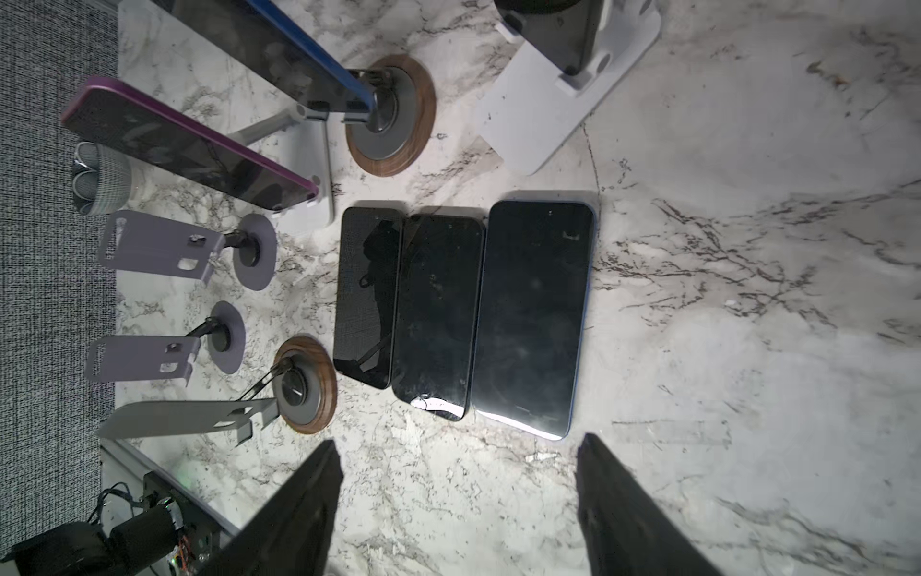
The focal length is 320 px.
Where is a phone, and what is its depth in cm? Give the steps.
Location: (442, 241)
Opposite edges: (427, 410), (444, 215)
Apparent size = sqrt((444 - 427)^2 + (410 - 215)^2) = 196 px
Real size: about 14.5 cm
Depth = focal length * real size / apparent size = 320 * 14.5 / 196 = 23.7 cm
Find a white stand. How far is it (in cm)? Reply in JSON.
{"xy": [535, 104], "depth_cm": 21.5}
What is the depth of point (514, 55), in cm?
22.0
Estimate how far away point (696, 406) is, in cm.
18.2
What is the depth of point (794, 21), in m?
0.16
